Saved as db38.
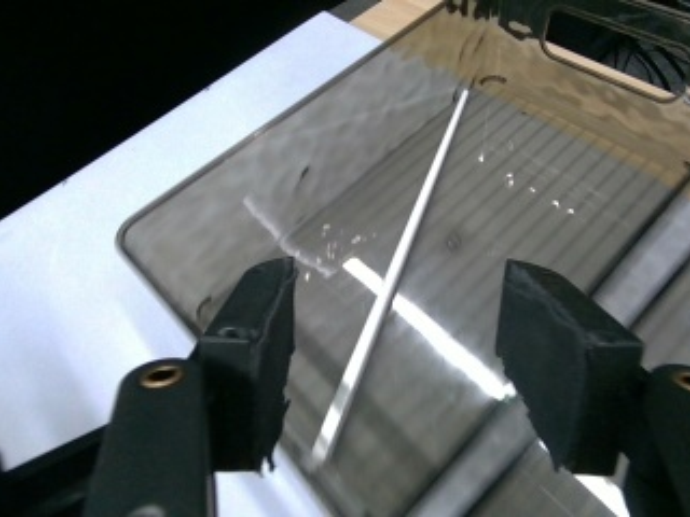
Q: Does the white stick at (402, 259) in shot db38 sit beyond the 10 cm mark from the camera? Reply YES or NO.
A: YES.
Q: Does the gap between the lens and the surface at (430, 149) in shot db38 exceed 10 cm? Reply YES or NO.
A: YES.
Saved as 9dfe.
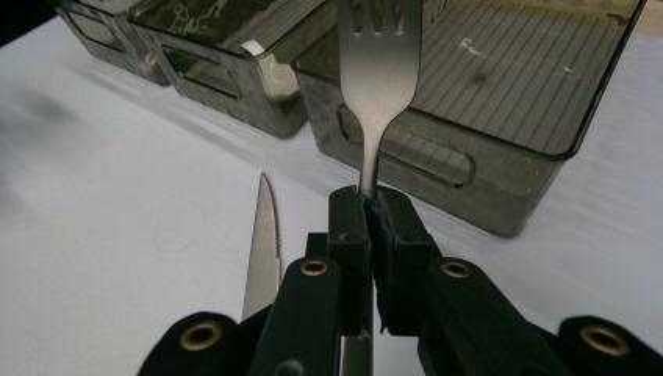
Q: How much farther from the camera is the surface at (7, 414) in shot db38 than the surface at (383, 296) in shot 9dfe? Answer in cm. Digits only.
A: 17.2
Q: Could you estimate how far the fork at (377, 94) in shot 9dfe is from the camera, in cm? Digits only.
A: 9.3
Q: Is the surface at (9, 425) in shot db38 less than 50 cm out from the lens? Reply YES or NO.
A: YES.
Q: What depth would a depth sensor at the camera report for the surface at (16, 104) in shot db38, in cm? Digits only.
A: 34.4
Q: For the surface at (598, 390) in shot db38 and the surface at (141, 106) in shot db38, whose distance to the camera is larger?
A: surface at (141, 106) in shot db38
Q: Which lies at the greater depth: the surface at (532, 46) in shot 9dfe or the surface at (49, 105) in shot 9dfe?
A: surface at (49, 105) in shot 9dfe
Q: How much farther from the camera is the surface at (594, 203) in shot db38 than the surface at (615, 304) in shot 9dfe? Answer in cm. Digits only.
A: 8.5
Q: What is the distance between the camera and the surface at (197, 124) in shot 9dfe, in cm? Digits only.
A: 30.6
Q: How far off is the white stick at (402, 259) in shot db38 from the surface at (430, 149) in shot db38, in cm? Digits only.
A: 8.2
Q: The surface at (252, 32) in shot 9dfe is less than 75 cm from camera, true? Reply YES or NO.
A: YES.
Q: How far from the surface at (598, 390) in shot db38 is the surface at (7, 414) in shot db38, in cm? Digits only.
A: 28.7
